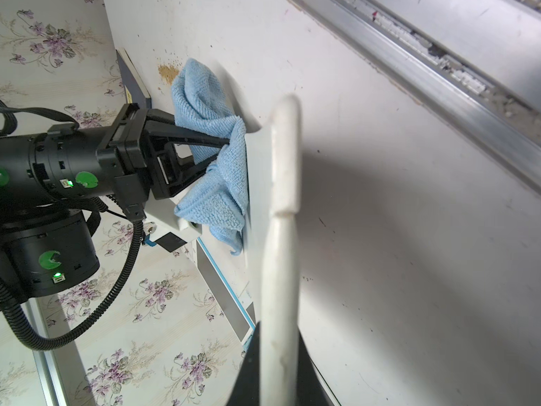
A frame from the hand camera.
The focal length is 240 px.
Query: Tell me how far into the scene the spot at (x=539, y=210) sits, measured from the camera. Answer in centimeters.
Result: 9.8 centimeters.
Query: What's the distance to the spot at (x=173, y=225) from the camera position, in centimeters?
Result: 24.4 centimeters.
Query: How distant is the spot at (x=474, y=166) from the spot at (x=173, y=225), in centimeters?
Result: 24.1 centimeters.
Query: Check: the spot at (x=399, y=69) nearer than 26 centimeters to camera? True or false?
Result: True.
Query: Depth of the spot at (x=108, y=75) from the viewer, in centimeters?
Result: 66.0 centimeters.
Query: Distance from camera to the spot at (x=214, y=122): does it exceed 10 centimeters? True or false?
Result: True.
